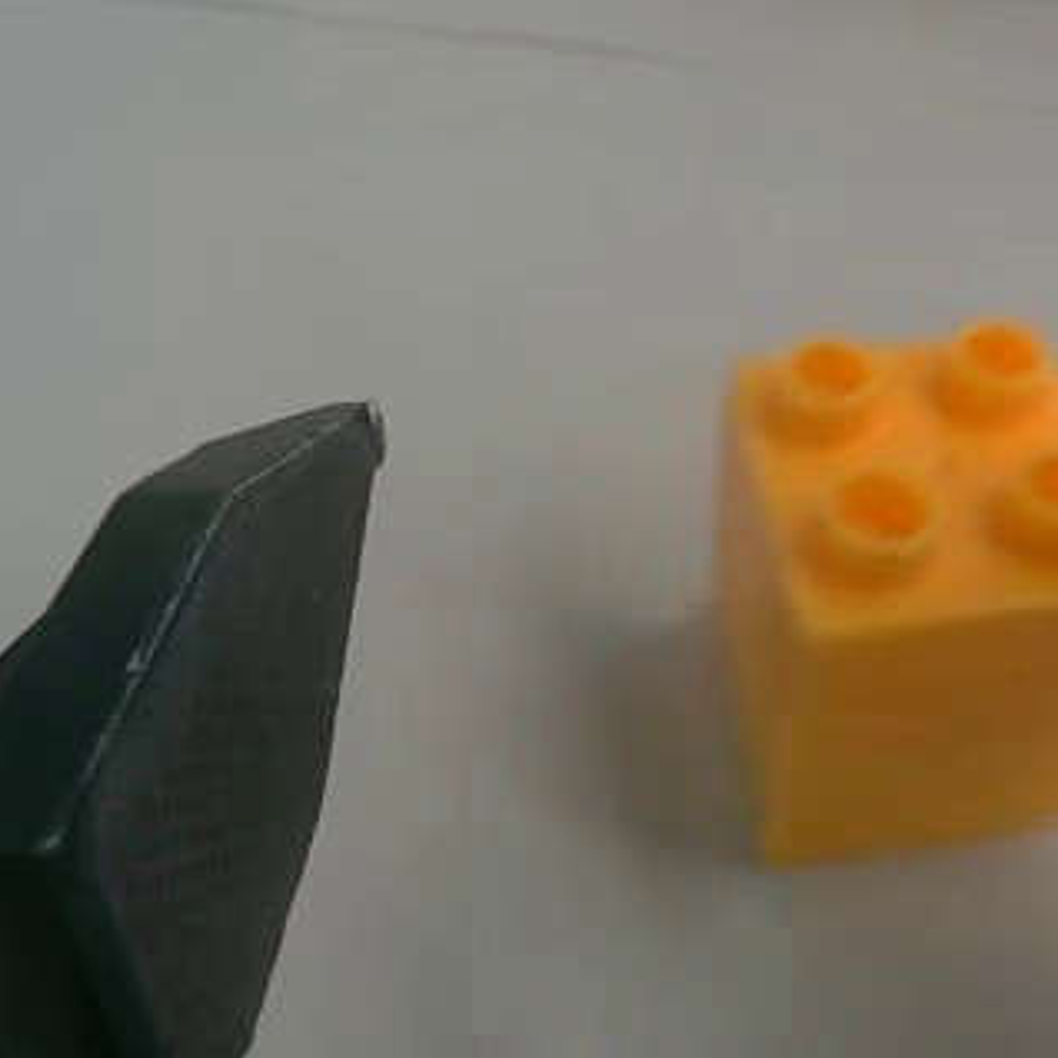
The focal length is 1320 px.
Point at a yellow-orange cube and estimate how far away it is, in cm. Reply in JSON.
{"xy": [943, 580], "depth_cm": 10.8}
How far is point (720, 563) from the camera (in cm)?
13.9
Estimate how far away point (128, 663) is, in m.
0.062
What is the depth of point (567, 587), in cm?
14.3
